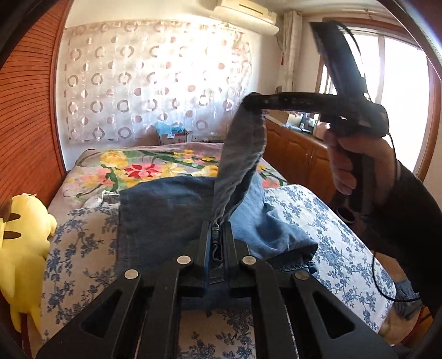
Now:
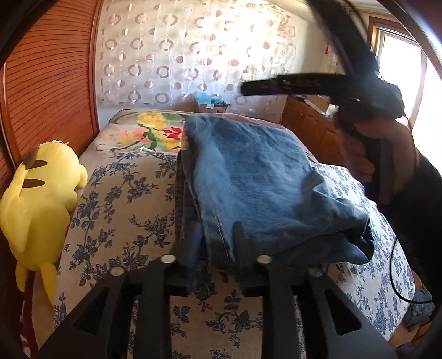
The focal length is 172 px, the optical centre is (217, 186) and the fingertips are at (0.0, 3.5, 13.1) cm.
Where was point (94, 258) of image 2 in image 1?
[62, 304]
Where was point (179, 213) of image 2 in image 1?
[119, 265]
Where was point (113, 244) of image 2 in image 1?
[74, 292]
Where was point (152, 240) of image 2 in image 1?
[100, 289]
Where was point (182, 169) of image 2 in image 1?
[121, 224]
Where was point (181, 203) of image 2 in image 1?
[120, 256]
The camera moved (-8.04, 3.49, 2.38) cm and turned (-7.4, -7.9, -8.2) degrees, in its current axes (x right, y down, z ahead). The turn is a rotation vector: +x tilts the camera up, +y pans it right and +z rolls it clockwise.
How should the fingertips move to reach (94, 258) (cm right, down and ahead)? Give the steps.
In image 1: (62, 304)
Lens distortion: too large to triangulate
Depth: about 14.2 cm
Right of the camera: about -13.7 cm
Down from the camera: about 8.0 cm
Offset = (right, down, depth) - fingertips = (-13.7, 8.0, 14.2) - (0.0, 3.5, 13.1) = (-13.7, 4.5, 1.1) cm
Between the fingers? no
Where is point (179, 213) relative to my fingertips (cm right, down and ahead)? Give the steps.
In image 1: (119, 265)
Lens distortion: too large to triangulate
Depth: about 21.2 cm
Right of the camera = (x - centre x) * depth / focal length = (179 - 217) * 21.2 / 172 = -4.7 cm
Down from the camera = (y - centre y) * depth / focal length = (213 - 186) * 21.2 / 172 = 3.3 cm
Offset = (right, down, depth) - fingertips = (-4.7, 3.3, 21.2) - (0.0, 3.5, 13.1) = (-4.7, -0.2, 8.1) cm
Between the fingers? no
